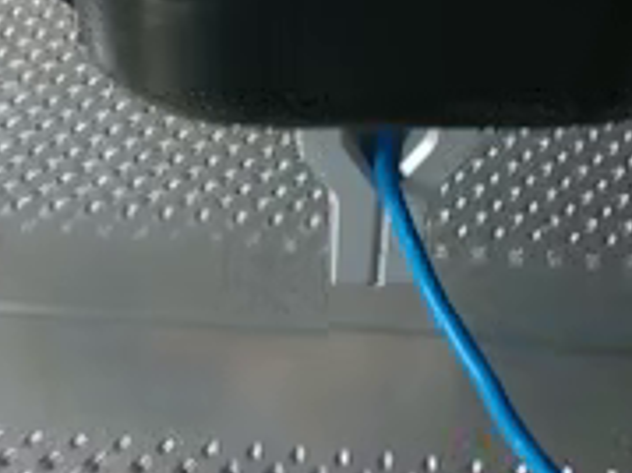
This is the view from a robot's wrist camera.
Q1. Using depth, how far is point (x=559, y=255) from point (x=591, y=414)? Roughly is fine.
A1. About 10cm, straight-line.

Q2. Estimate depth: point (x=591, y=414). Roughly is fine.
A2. Roughly 51cm from the viewpoint.

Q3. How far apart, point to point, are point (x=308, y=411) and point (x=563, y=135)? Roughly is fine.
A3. 24cm

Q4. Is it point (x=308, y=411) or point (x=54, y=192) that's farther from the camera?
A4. It would be point (x=54, y=192).

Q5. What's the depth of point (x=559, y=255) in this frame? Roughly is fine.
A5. I'd say 57cm.

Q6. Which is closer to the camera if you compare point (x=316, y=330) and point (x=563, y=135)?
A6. Point (x=316, y=330), by the look of it.

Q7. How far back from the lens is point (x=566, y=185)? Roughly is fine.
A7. Estimated at 60cm.

